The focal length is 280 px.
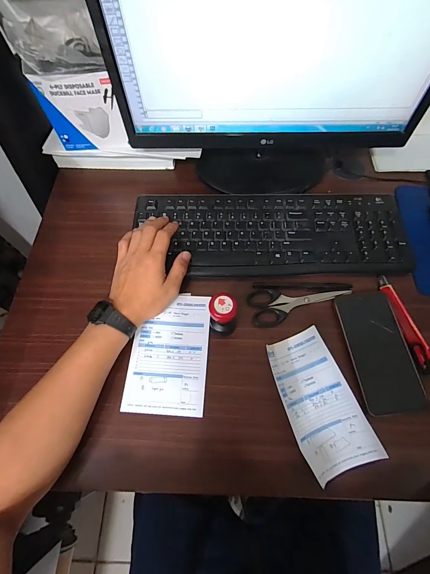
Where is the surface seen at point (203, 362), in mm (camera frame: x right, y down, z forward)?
(-16, 103, 379)

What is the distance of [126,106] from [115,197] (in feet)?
0.58

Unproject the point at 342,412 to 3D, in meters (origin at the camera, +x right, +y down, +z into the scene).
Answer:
(0.158, 0.155, 0.343)

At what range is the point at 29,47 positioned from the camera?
357mm

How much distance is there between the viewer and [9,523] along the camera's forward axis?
26.6cm

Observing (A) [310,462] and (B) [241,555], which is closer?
(A) [310,462]

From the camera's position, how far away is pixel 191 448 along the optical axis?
33.3 centimetres

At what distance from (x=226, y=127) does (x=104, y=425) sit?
1.467 ft

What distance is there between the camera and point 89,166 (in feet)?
1.74

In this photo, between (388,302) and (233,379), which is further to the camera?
(388,302)

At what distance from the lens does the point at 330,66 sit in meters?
0.41

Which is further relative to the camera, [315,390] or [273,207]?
[273,207]

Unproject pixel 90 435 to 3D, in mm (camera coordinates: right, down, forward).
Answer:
(-154, 184, 343)

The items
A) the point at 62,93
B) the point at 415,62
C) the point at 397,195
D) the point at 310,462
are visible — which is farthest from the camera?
the point at 397,195

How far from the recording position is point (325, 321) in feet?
1.31

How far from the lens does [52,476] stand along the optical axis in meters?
0.30

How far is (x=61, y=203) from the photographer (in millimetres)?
508

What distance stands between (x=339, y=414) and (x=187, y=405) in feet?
0.63

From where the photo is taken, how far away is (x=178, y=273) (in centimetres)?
39.5

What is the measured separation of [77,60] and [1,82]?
0.533 ft

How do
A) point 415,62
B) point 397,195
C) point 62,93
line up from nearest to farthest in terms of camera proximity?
point 415,62 → point 62,93 → point 397,195

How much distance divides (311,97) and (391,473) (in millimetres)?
527

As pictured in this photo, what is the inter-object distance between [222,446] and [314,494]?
10.8 cm
